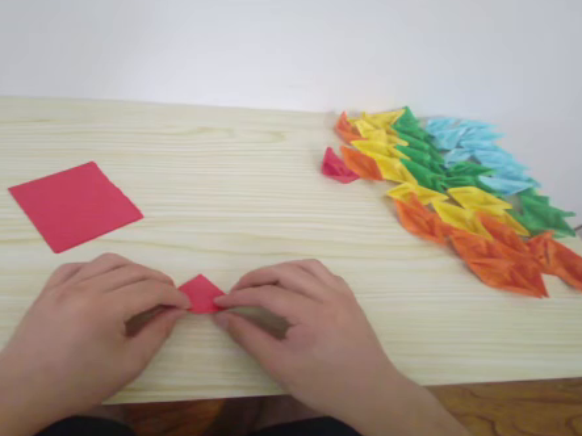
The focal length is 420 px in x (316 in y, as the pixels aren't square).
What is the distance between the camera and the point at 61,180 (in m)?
0.368

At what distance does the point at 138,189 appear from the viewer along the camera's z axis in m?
0.388

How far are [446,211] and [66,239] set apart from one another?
14.91 inches

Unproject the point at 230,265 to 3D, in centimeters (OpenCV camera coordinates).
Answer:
(-5.4, 5.2, 36.8)

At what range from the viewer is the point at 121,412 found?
467mm

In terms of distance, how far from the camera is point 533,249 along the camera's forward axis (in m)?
0.466

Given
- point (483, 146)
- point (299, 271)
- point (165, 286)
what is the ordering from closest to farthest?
point (165, 286) → point (299, 271) → point (483, 146)

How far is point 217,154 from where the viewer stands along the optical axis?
44.6 cm

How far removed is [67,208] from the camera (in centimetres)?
35.2

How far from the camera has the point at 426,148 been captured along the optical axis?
1.714ft

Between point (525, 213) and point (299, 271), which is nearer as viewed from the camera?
point (299, 271)

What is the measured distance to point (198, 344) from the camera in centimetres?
32.4

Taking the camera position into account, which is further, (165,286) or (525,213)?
(525,213)

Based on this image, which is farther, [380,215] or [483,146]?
[483,146]

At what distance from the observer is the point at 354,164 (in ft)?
1.575

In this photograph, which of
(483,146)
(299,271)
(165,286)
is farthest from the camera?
(483,146)

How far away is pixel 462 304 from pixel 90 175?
37.6 centimetres

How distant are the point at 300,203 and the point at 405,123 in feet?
0.754

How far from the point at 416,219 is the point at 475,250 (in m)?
0.067

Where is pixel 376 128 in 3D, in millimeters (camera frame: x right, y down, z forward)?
(103, -149, 522)

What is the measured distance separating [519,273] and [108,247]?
37.9 cm

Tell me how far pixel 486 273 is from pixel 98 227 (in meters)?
0.366

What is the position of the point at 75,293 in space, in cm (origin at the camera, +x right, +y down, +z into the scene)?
(-13.8, 6.4, 25.9)
